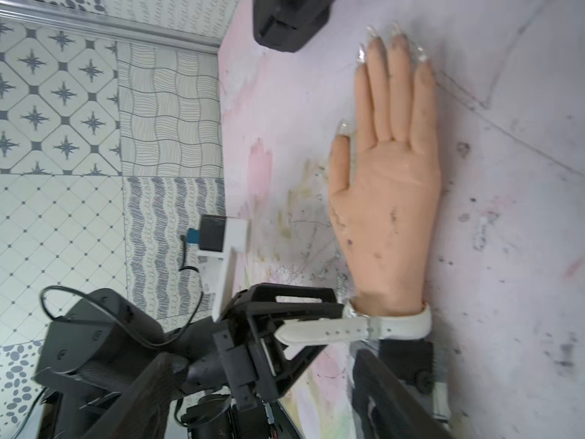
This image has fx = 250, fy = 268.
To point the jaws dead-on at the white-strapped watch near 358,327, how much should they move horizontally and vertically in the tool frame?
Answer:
right by 0.063 metres, down by 0.045 metres
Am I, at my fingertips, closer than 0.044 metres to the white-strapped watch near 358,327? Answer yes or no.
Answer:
no
